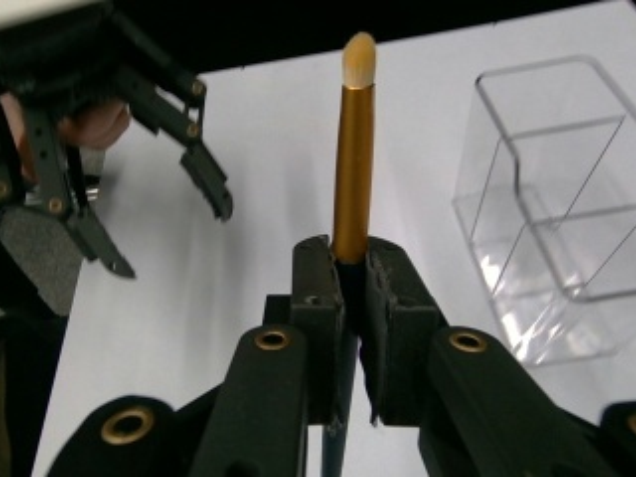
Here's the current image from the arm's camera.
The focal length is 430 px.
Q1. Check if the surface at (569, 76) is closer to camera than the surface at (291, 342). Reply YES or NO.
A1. NO

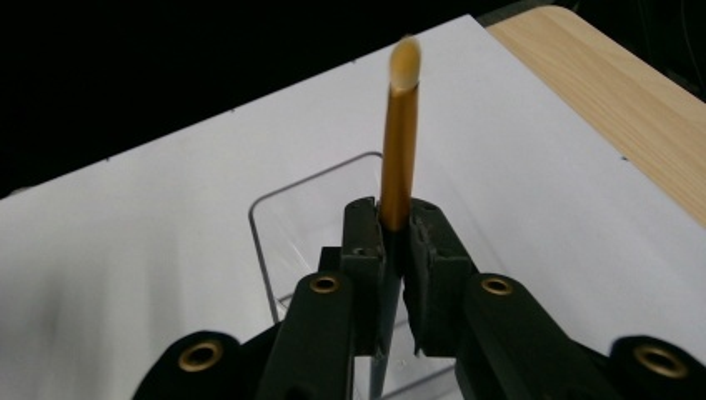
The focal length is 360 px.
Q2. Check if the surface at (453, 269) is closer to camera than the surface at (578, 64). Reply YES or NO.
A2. YES

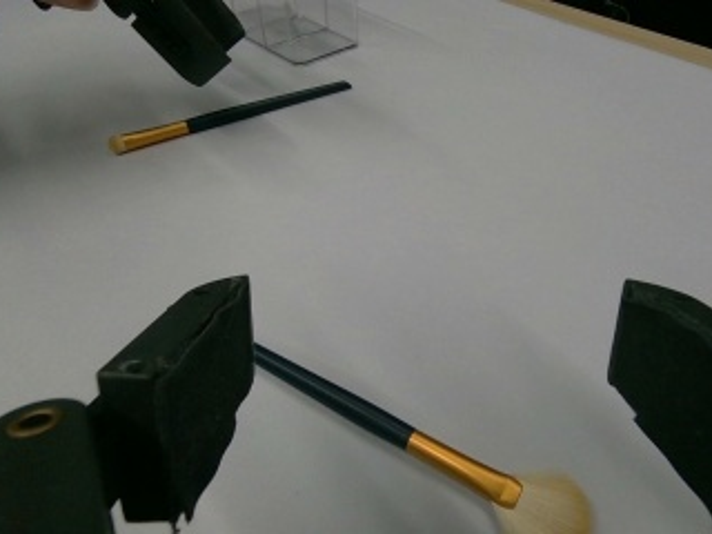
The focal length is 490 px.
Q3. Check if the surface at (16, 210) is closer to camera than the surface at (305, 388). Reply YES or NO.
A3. NO

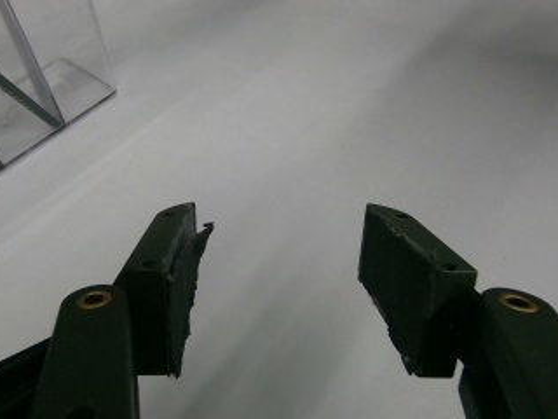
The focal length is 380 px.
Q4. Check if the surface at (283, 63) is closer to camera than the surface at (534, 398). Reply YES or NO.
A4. NO

